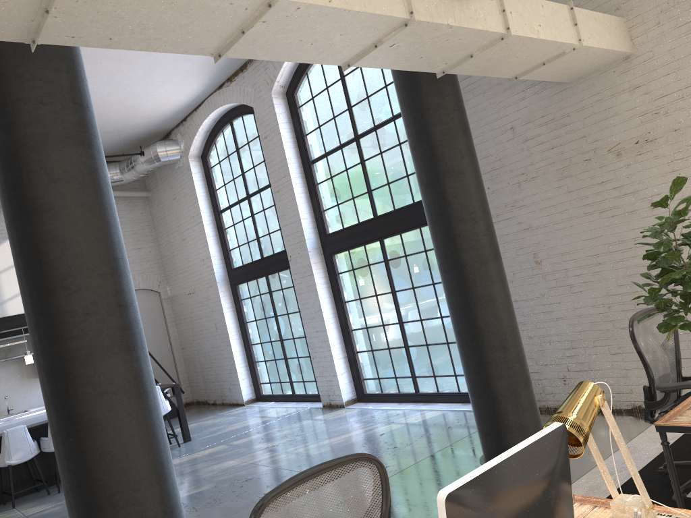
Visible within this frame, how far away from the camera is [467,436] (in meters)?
5.82

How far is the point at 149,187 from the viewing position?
1275cm

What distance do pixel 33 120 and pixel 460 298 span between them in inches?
129

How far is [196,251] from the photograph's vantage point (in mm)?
11547

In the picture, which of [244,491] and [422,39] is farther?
[244,491]

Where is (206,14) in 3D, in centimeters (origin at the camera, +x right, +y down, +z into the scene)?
(-62, -113, 266)

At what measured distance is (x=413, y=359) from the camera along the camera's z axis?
788 centimetres

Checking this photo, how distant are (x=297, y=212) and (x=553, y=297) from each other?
420 centimetres

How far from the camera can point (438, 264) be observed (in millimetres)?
5014

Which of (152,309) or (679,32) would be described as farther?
(152,309)

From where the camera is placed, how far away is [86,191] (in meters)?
2.96

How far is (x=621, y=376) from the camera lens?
540cm

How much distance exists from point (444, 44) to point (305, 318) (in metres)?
5.91

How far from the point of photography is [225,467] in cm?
683

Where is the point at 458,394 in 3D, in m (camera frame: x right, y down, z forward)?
(1.38, 1.54, 7.29)

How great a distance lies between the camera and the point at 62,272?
112 inches

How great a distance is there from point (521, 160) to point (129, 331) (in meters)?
4.21

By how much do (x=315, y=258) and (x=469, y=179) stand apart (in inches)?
168

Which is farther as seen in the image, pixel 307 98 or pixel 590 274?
pixel 307 98

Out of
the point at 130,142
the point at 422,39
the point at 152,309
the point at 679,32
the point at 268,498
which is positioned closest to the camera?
the point at 268,498

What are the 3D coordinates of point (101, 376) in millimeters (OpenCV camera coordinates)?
(-1161, 513, 2849)

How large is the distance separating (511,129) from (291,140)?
155 inches

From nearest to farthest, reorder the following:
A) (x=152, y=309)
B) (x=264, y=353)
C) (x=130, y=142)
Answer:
(x=264, y=353), (x=130, y=142), (x=152, y=309)
